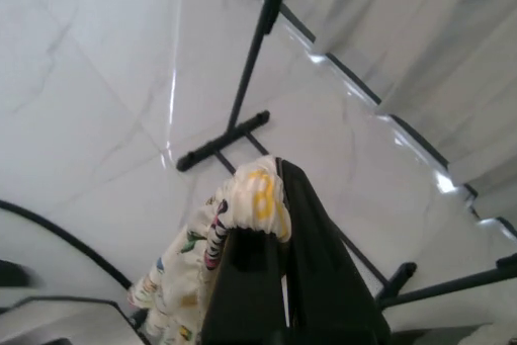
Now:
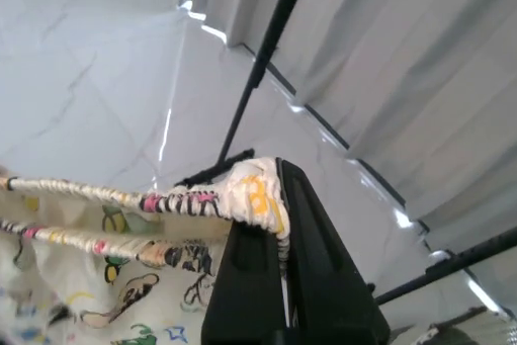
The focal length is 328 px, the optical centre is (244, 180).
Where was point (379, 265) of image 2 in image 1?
[420, 238]
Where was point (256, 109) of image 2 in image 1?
[269, 63]
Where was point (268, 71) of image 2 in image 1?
[281, 14]
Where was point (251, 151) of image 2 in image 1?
[265, 113]
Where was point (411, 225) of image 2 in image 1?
[455, 189]
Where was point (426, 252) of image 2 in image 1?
[473, 220]
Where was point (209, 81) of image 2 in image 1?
[213, 32]
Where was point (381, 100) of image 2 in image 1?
[422, 42]
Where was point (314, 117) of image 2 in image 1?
[337, 68]
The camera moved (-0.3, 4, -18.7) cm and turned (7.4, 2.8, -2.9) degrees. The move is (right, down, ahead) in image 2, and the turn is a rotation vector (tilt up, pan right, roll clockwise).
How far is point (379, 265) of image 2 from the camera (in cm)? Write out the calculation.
Same point in image 1: (420, 238)
Lens distortion: small
Corrected for the turn = (420, 238) rotated by (-7.4, -2.8, 2.9) degrees = (401, 290)
Parallax in y = 290 - 265 = 25 px
Pixels from centre = 290 - 180 = 110 px
Depth = (focal length * move down - pixels from centre * move ahead) / parallax = (328 * 4 - 110 * (-18.7)) / 25 = (1312 - (-2057)) / 25 = 3369 / 25 = 134.8 cm
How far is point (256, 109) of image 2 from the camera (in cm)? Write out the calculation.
Same point in image 1: (269, 63)
Lens distortion: small
Corrected for the turn = (269, 63) rotated by (-7.4, -2.8, 2.9) degrees = (257, 110)
Parallax in x = 257 - 256 = 1 px, too small to triangulate
Depth by eye: about 164.4 cm
